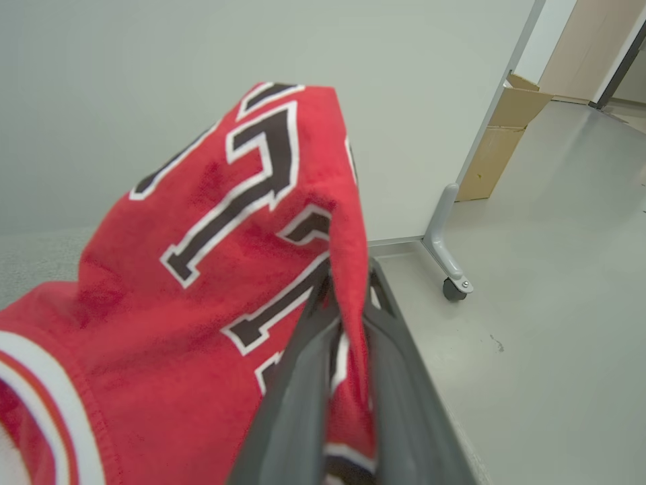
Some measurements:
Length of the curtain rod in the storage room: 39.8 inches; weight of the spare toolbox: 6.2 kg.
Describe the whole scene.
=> A dark gripper holds up a piece of red fabric with black, white-outlined lettering and white stripes near one edge. Behind it is a pale panel on a wheeled stand, with an open cardboard box beyond it. A smooth, light grey floor stretches off to the right.
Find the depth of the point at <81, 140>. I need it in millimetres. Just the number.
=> 498
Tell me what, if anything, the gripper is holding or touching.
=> The gripper is holding a piece of red fabric with black and white markings.
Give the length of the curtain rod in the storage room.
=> The curtain rod in the storage room is 39.8 inches long.
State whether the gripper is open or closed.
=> Closed on the fabric.
